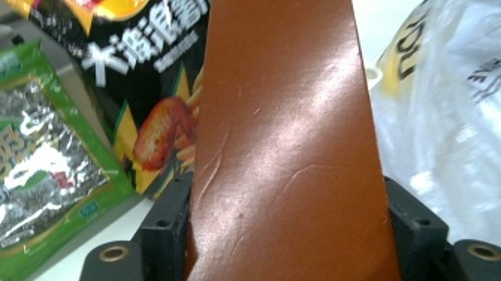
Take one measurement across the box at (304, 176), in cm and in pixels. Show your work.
Actual size ≈ 4.7 cm
Edges: (195, 176), (382, 176)
Size in pixels = 382 - 195 = 187 px
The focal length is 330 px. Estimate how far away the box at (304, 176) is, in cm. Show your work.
Depth = focal length * actual size / size in pixels = 330 * 4.7 / 187 = 8.3 cm
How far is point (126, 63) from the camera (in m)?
0.19
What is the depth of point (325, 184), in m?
0.08
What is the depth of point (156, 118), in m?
0.21
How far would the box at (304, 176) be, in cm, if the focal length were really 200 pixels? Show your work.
Depth = focal length * actual size / size in pixels = 200 * 4.7 / 187 = 5.0 cm
